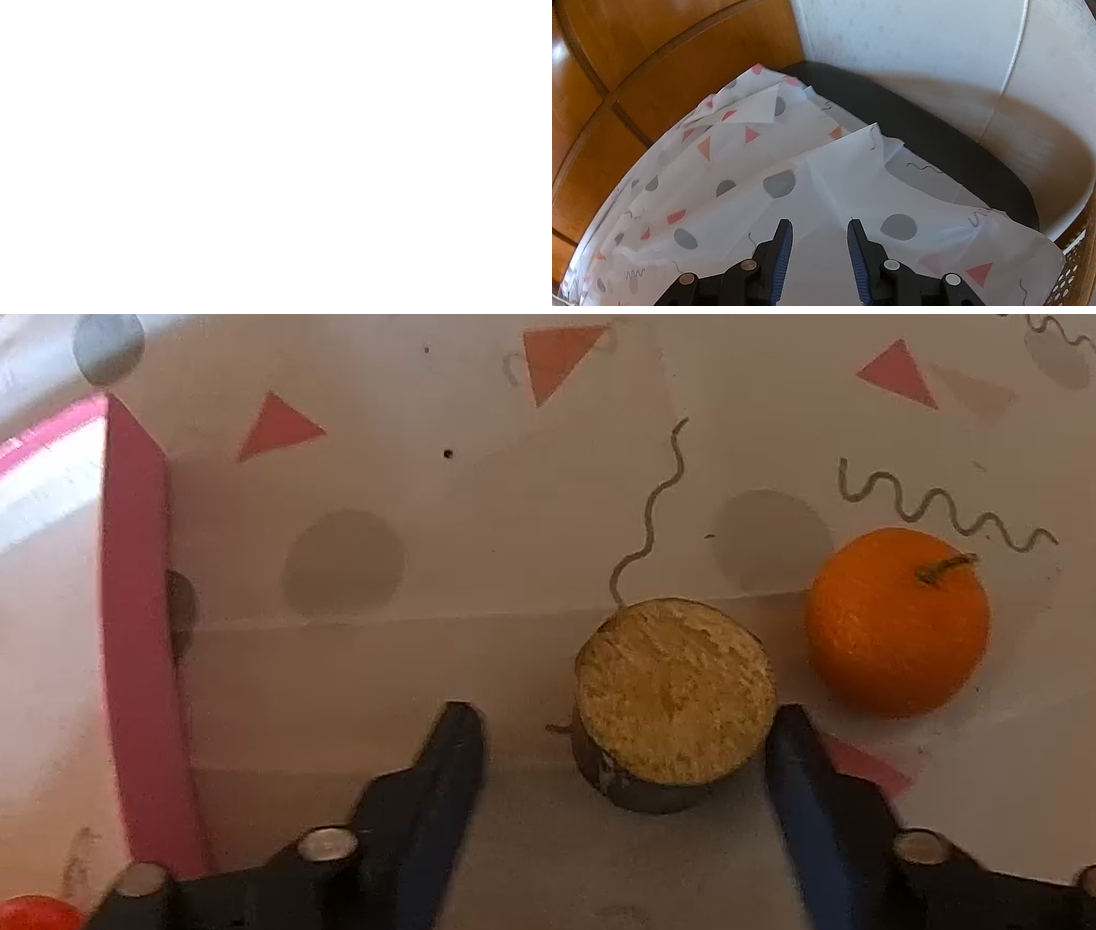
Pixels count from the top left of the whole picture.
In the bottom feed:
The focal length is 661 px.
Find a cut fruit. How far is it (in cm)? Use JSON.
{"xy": [676, 707], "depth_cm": 10.9}
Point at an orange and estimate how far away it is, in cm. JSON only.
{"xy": [898, 622], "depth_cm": 11.4}
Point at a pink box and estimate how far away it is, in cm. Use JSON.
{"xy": [137, 656], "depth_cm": 11.0}
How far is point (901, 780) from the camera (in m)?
0.13
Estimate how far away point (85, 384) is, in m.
0.17
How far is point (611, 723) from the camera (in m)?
0.11
